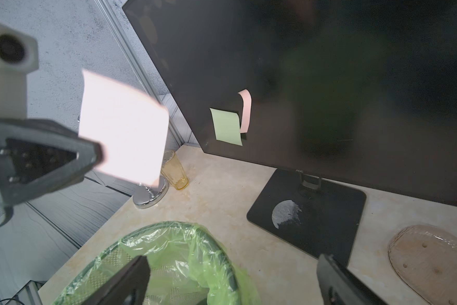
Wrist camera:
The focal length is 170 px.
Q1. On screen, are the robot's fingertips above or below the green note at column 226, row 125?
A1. The robot's fingertips appear below the green note at column 226, row 125 in the picture.

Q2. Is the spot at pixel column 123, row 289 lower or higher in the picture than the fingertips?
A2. In the picture, the spot at pixel column 123, row 289 appears lower than the fingertips.

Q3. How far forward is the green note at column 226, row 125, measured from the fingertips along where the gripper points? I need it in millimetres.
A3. Looks like 304 millimetres.

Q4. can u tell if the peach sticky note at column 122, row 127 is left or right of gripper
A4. From what I can see, left.

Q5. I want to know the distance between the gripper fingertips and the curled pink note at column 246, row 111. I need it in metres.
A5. About 0.261 metres from the curled pink note at column 246, row 111.

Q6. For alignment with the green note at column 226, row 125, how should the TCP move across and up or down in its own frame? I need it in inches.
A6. The alignment correction needed for the green note at column 226, row 125 in the tool frame is 0.8 inches left and 1.2 inches down.

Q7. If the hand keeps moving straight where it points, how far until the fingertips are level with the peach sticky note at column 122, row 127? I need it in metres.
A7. About 0.072 metres.

